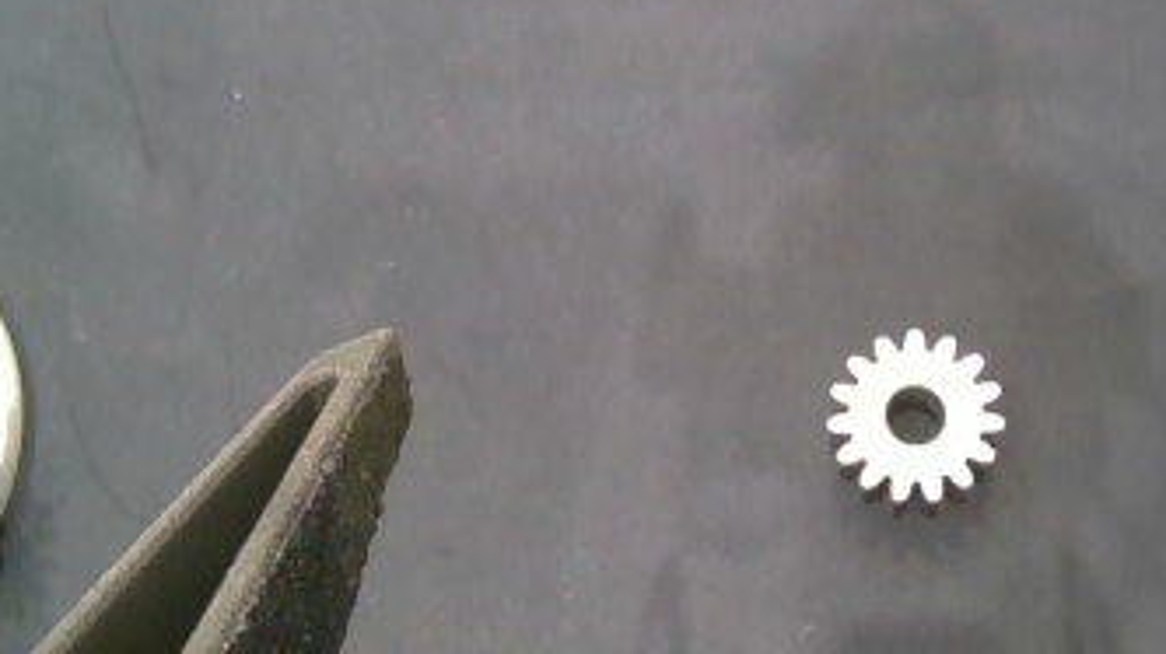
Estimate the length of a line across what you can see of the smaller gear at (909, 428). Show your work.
Actual span ~ 4.1 cm
Edges: (868, 494), (956, 354)
Apparent span = sqrt((956 - 868)**2 + (494 - 354)**2) = 165 px
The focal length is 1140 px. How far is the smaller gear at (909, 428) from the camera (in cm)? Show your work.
Distance from the camera = focal length * actual span / apparent span = 1140 * 4.1 / 165 = 28.3 cm
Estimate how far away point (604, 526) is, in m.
0.304
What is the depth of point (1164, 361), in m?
0.298
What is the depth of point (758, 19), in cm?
32.6
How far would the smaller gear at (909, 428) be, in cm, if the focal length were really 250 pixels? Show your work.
Distance from the camera = focal length * actual span / apparent span = 250 * 4.1 / 165 = 6.2 cm
